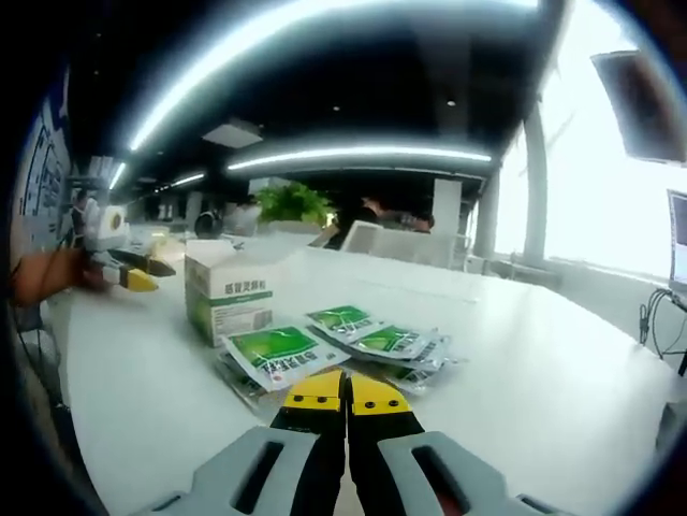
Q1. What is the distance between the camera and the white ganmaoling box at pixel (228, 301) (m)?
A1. 0.177 m from the camera.

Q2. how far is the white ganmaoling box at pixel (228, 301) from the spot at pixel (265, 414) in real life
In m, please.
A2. Somewhere around 0.106 m.

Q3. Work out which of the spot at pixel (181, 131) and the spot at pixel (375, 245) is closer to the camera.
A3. It's the spot at pixel (375, 245).

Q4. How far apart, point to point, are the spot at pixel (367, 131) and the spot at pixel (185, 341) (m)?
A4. About 3.798 m.

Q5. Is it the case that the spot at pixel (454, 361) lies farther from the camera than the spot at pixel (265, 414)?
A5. yep

